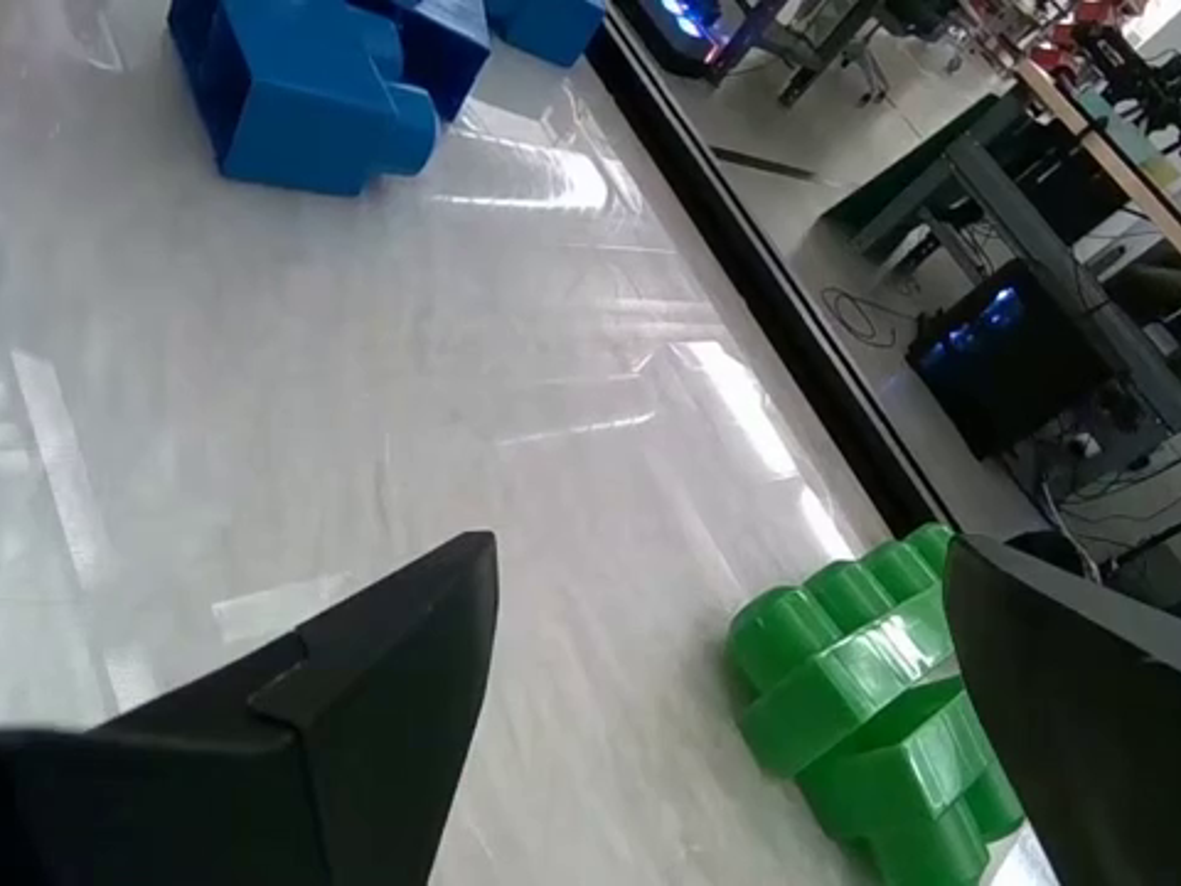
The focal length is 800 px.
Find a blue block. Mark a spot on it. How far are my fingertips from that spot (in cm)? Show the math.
Where the fingertips would meet: pixel (720, 574), depth ≈ 10.9 cm
Blue block: pixel (318, 126), depth ≈ 21.2 cm
Forward = object depth − fingertip depth = 21.2 − 10.9 = 10.3 cm
Right of the fingertips ≈ -9.8 cm
Down from the fingertips ≈ -10.2 cm
Straight-line distance = √(forward² + right² + down²) = √(10.3² + (-9.8)² + (-10.2)²) = 17.5 cm
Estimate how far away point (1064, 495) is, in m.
2.867
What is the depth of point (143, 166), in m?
0.198
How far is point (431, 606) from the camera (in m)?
0.080
